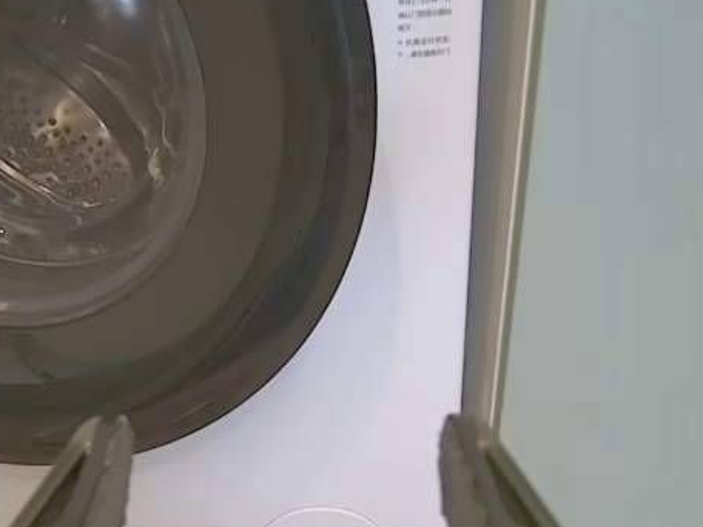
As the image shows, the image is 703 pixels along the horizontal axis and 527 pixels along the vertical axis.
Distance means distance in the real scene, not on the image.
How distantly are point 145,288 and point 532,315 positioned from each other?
0.275 m

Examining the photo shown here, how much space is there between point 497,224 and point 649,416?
0.726 ft

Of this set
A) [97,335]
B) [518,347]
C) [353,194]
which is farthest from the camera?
[518,347]

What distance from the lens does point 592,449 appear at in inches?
24.77

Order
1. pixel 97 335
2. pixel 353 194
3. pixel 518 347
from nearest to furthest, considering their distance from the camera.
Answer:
1. pixel 353 194
2. pixel 97 335
3. pixel 518 347

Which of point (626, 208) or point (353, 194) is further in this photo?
point (626, 208)

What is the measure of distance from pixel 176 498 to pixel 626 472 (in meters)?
0.373

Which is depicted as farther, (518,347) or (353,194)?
(518,347)

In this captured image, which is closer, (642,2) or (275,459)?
(642,2)

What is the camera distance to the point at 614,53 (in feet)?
1.582

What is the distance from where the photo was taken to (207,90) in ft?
1.449

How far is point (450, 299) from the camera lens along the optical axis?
53.4cm

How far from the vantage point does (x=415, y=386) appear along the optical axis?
566mm

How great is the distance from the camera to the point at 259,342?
492mm

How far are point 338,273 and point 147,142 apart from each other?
0.146 m

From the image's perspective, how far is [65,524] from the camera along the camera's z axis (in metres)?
0.085

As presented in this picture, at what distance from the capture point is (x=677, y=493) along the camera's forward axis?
661 millimetres

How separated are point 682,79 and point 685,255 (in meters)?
0.124

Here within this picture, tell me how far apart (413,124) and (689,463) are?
0.385m

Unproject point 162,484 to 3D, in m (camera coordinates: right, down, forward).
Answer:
(-0.154, 0.180, 0.597)

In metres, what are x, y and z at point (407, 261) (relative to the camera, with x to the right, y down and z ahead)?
(0.036, -0.001, 0.515)

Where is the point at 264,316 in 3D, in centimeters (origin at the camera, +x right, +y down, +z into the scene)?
(-5.7, 3.4, 48.4)

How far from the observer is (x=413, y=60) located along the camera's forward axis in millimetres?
456
